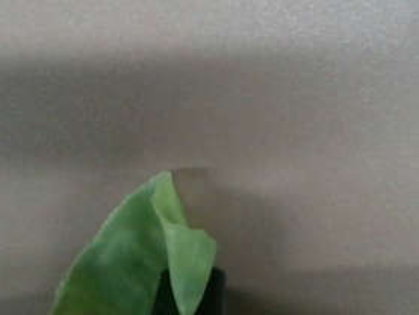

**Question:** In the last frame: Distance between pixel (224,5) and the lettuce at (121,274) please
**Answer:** approx. 7.3 centimeters

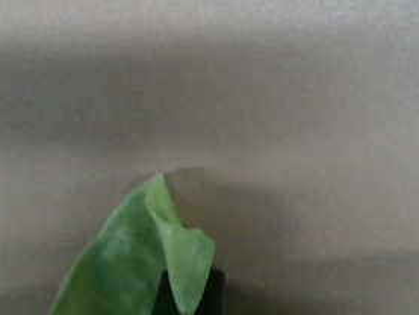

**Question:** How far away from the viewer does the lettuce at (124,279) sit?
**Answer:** approx. 15.3 centimeters

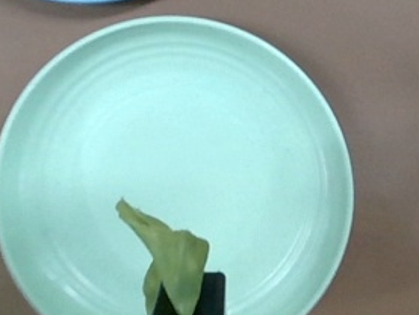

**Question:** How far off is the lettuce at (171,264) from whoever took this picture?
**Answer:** approx. 14.8 centimeters

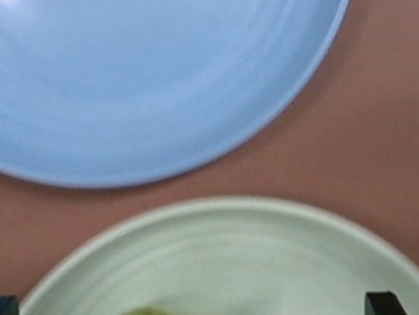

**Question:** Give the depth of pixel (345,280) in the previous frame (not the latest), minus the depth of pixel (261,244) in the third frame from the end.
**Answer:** 20.1 centimeters

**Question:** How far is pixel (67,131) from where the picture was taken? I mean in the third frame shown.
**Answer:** approx. 33.1 centimeters

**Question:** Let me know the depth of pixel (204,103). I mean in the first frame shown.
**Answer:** approx. 14.7 centimeters

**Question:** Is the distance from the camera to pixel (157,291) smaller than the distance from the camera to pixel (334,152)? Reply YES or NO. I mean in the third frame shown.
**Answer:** YES

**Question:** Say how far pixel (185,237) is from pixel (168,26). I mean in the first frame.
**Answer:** approx. 5.1 centimeters

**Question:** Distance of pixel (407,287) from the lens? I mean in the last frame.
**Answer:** approx. 22.2 centimeters

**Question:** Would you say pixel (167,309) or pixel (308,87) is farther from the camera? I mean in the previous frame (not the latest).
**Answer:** pixel (308,87)

